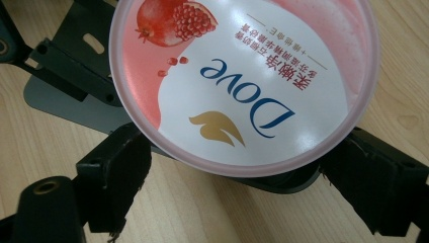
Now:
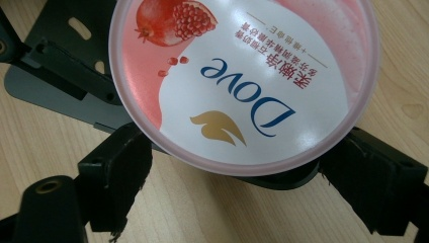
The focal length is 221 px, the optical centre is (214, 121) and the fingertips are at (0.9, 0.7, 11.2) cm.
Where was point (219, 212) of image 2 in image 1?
[223, 218]
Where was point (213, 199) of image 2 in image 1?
[217, 205]
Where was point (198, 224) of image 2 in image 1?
[203, 229]
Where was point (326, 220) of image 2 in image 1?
[325, 226]
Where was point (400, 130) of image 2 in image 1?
[396, 140]
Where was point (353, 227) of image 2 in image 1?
[352, 234]
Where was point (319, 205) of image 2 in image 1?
[318, 212]
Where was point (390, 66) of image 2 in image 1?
[385, 78]
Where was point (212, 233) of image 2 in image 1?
[216, 238]
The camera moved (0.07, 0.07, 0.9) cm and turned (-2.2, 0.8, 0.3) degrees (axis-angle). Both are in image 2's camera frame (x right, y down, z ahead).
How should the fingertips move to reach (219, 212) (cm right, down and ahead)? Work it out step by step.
Same point in image 1: (223, 218)
Lens distortion: small
Corrected for the turn = (223, 218) rotated by (2.2, -0.8, -0.3) degrees = (220, 208)
Disparity in y = 208 - 212 = -4 px, too small to triangulate
Depth by eye ≈ 14.6 cm
Right of the camera = (x - centre x) × depth / focal length = (219 - 214) × 14.6 / 221 = 0.3 cm
Down from the camera = (y - centre y) × depth / focal length = (212 - 121) × 14.6 / 221 = 6.0 cm
From the fingertips = (right, down, depth) - fingertips = (0.3, 6.0, 14.6) - (0.9, 0.7, 11.2) = (-0.6, 5.3, 3.4) cm
Is that point where the fingertips would close? no
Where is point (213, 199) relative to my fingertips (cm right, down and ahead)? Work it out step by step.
Same point in image 1: (217, 205)
Lens distortion: small
Corrected for the turn = (217, 205) rotated by (2.2, -0.8, -0.3) degrees = (214, 195)
Disparity in y = 195 - 199 = -4 px, too small to triangulate
Depth by eye ≈ 14.8 cm
Right of the camera = (x - centre x) × depth / focal length = (213 - 214) × 14.8 / 221 = -0.1 cm
Down from the camera = (y - centre y) × depth / focal length = (199 - 121) × 14.8 / 221 = 5.2 cm
From the fingertips = (right, down, depth) - fingertips = (-0.1, 5.2, 14.8) - (0.9, 0.7, 11.2) = (-1.0, 4.5, 3.6) cm
Is that point where the fingertips would close? no
